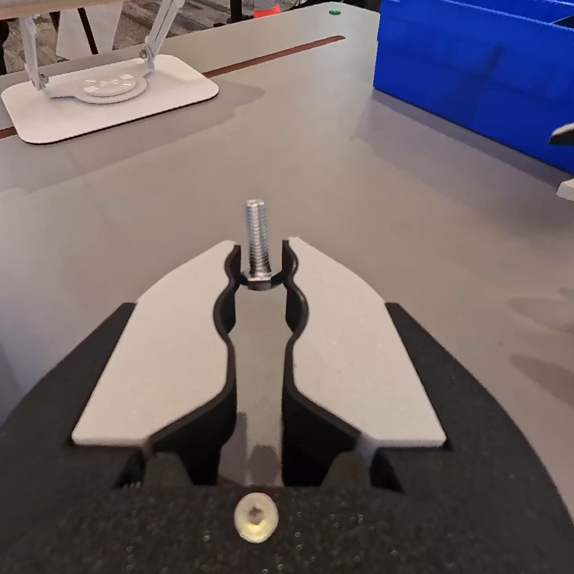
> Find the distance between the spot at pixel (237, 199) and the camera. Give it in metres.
0.292
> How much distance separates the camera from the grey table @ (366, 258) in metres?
0.258
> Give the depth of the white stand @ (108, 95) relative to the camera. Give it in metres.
0.381
